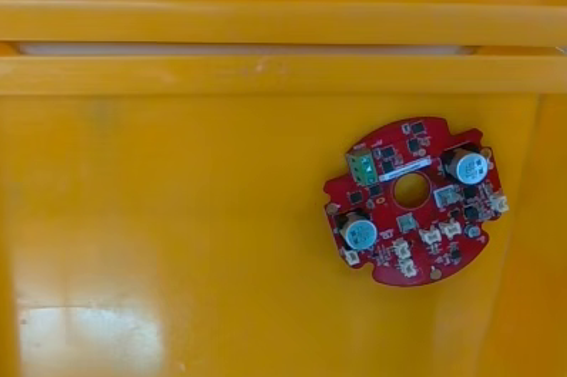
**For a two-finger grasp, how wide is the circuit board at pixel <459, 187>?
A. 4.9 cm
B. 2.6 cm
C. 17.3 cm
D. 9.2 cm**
D

